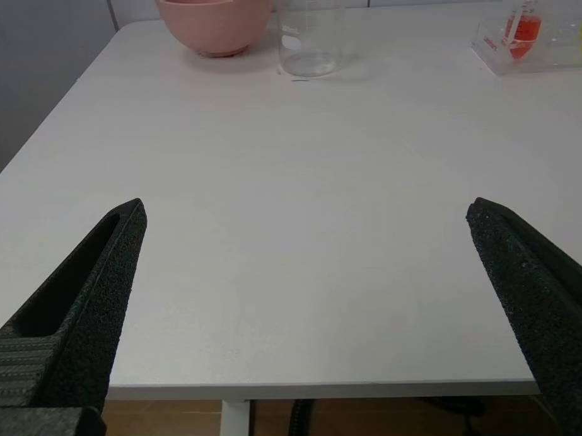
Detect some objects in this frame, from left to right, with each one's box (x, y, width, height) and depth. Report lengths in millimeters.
1. pink bowl: [156, 0, 116, 57]; 468 mm
2. clear glass beaker: [276, 0, 69, 77]; 435 mm
3. tube with red liquid: [503, 0, 39, 60]; 418 mm

